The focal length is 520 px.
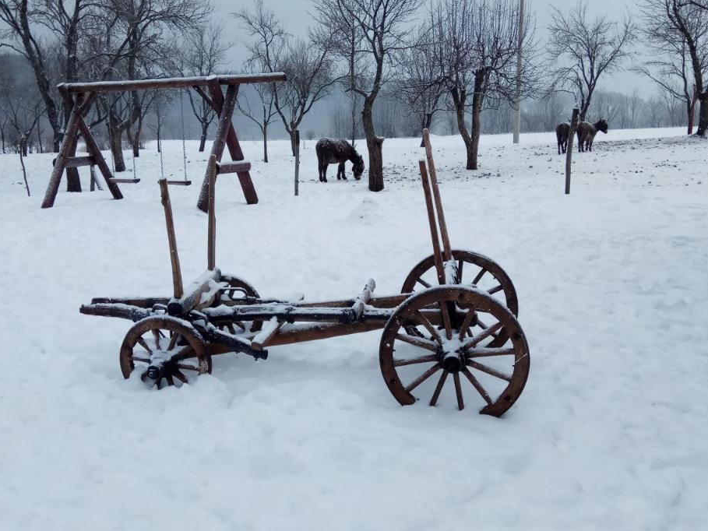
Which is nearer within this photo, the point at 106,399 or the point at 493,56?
the point at 106,399

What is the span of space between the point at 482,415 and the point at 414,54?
16.2 metres

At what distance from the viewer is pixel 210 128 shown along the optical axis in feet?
177

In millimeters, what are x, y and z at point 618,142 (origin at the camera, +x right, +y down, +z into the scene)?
(10830, -5061, 21550)

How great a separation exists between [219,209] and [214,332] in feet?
21.2

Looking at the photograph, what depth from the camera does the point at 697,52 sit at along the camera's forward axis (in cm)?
2422

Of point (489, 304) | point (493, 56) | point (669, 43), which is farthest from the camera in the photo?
point (669, 43)

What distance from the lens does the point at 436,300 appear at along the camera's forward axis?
318 cm

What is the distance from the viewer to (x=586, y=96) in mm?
29003

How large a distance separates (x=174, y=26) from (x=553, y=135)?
2366cm

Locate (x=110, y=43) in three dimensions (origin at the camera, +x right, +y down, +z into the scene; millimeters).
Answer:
(-9128, -8313, 19096)

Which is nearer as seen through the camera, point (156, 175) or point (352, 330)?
point (352, 330)

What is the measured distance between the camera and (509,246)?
6750mm

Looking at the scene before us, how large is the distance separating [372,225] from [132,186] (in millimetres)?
7914

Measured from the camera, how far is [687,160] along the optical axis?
14338 mm

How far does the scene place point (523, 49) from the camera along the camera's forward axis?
1977 centimetres

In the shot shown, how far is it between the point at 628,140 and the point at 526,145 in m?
3.99

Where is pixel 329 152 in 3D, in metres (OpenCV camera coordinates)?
(-0.70, -3.12, 14.37)

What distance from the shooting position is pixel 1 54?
34.8 m

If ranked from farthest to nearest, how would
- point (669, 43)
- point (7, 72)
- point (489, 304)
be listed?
1. point (7, 72)
2. point (669, 43)
3. point (489, 304)

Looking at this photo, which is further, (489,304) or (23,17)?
(23,17)

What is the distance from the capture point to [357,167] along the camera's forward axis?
1483 cm

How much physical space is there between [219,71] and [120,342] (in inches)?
1250
